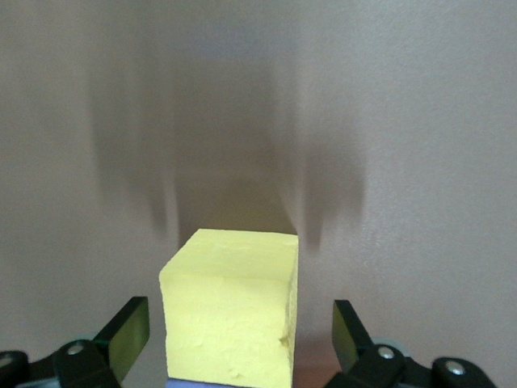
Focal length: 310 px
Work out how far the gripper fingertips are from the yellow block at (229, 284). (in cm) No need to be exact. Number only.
4
